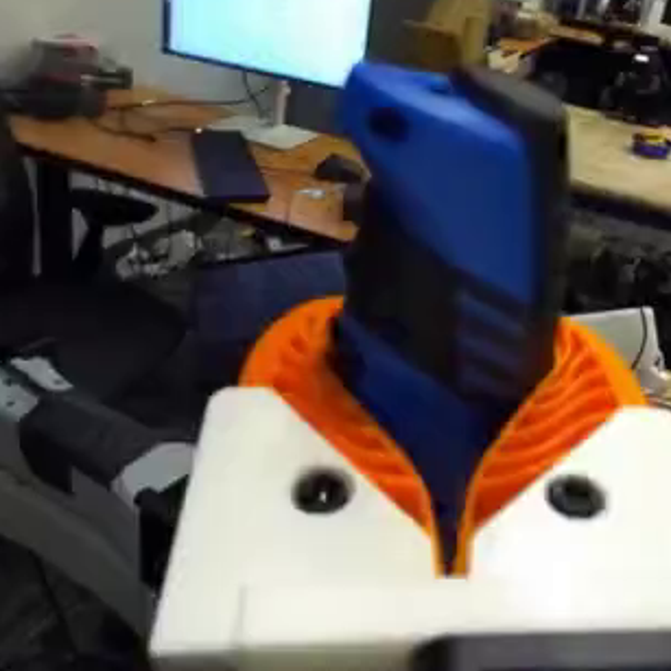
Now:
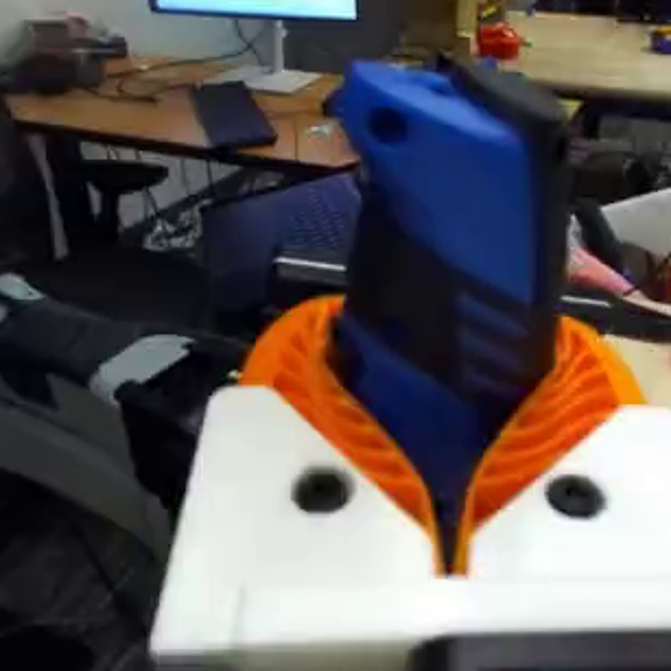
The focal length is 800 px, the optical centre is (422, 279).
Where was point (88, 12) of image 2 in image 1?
[99, 41]
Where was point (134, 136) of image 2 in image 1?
[128, 174]
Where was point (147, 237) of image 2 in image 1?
[120, 260]
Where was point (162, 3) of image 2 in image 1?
[174, 44]
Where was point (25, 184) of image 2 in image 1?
[14, 204]
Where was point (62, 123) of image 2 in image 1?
[60, 151]
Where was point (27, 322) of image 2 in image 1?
[56, 414]
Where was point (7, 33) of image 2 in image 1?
[17, 51]
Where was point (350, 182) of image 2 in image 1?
[339, 260]
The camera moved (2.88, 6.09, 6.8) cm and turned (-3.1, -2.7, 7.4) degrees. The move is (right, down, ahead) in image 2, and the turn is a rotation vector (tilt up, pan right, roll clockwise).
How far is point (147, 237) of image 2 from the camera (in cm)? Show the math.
Match in image 1: (120, 260)
Lens distortion: small
Corrected for the turn = (120, 260) rotated by (3.1, 2.7, -7.4) degrees = (159, 253)
Parallax in y = 253 - 237 = 16 px
Pixels from centre = 253 - 279 = -26 px
Depth = (focal length · move down - pixels from centre · move ahead) / parallax = (800 · 6.09 - (-26) · 6.8) / 16 = (4872 - (-176.8)) / 16 = 5048.8 / 16 = 315.6 cm
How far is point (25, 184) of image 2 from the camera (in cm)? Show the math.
Match in image 1: (14, 204)
Lens distortion: small
Corrected for the turn = (14, 204) rotated by (3.1, 2.7, -7.4) degrees = (50, 212)
Parallax in y = 212 - 184 = 28 px
Pixels from centre = 212 - 279 = -67 px
Depth = (focal length · move down - pixels from centre · move ahead) / parallax = (800 · 6.09 - (-67) · 6.8) / 28 = (4872 - (-455.6)) / 28 = 5327.6 / 28 = 190.3 cm
